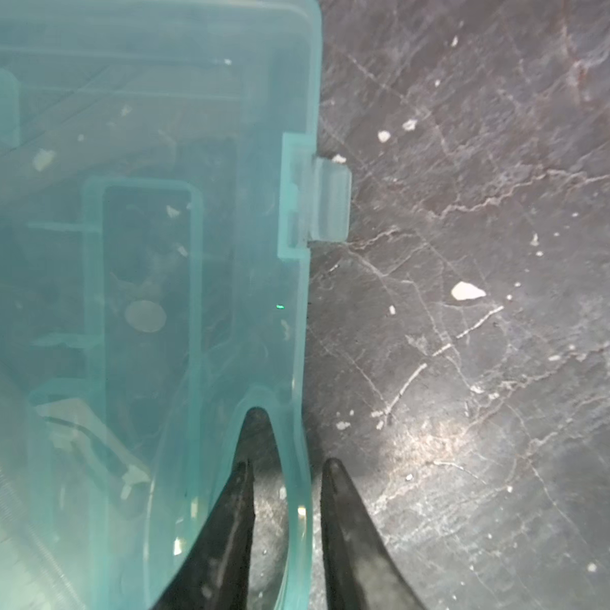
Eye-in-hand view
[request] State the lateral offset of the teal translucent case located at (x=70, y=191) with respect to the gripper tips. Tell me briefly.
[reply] Maybe 0.058 metres left.
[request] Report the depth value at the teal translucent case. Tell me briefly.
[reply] 0.090 metres or so.
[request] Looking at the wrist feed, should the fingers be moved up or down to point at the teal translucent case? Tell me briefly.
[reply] I'd say up.
